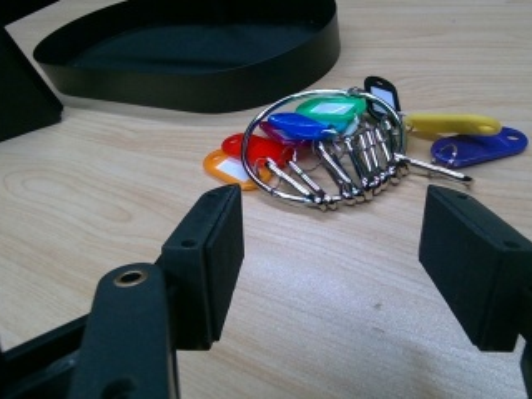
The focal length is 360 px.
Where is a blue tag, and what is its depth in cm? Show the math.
Pixel: (459, 152)
Opposite edges: (433, 156), (526, 138)
Size in the image = sqrt((526 - 433)^2 + (156 - 138)^2) = 95 px
Physical size: about 4.7 cm
Depth = focal length * physical size / size in the image = 360 * 4.7 / 95 = 17.8 cm
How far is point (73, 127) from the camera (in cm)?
27.3
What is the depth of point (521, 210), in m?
0.153
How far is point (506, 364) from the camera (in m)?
0.113
